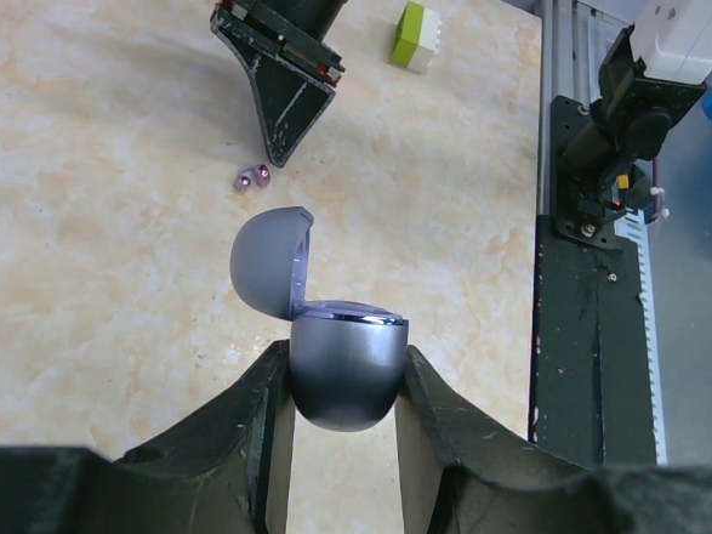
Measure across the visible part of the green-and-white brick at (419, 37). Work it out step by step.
Actual size ≈ 4.6 cm
Edges: (396, 32), (439, 42)
Apparent size = √((439 − 396)² + (42 − 32)²) = 44 px
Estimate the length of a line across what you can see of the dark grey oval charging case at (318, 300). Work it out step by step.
Actual size ≈ 5.3 cm
Edges: (271, 210), (381, 417)
Apparent size = √((381 − 271)² + (417 − 210)²) = 234 px
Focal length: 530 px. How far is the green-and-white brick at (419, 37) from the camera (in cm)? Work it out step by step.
Distance from the camera = focal length × actual size / apparent size = 530 × 4.6 / 44 = 55.4 cm
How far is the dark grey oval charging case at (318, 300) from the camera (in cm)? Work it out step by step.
Distance from the camera = focal length × actual size / apparent size = 530 × 5.3 / 234 = 12.0 cm
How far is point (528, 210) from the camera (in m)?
0.53
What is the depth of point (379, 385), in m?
0.11
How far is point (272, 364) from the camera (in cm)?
12.2
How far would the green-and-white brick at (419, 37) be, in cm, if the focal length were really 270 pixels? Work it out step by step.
Distance from the camera = focal length × actual size / apparent size = 270 × 4.6 / 44 = 28.2 cm
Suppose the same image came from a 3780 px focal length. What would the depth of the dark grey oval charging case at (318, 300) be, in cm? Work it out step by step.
Distance from the camera = focal length × actual size / apparent size = 3780 × 5.3 / 234 = 85.6 cm
